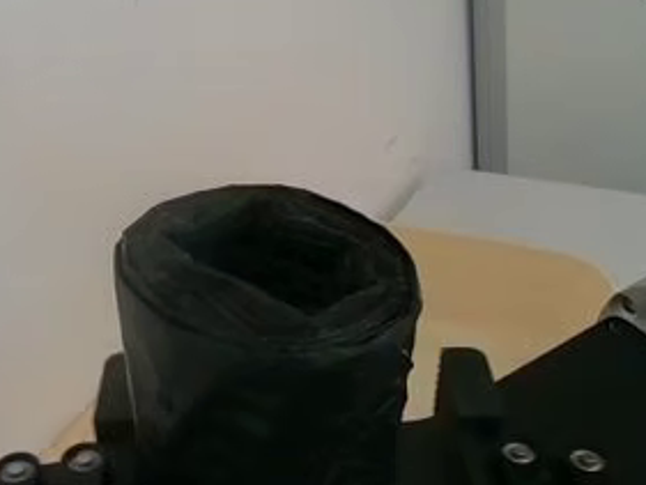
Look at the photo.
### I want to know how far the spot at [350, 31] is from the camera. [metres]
0.806 m

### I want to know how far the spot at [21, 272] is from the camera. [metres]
0.471 m

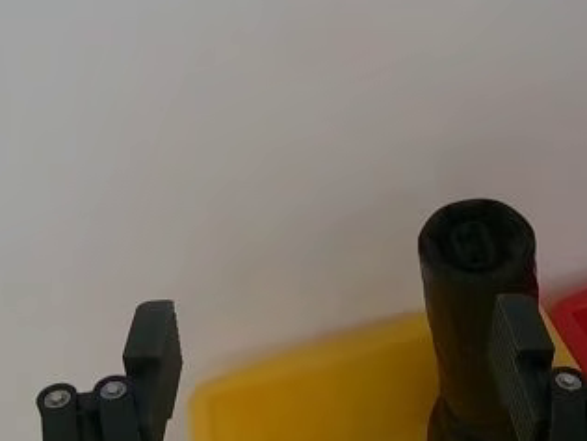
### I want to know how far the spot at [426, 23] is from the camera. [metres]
0.297 m

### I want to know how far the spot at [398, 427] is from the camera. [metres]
0.404 m

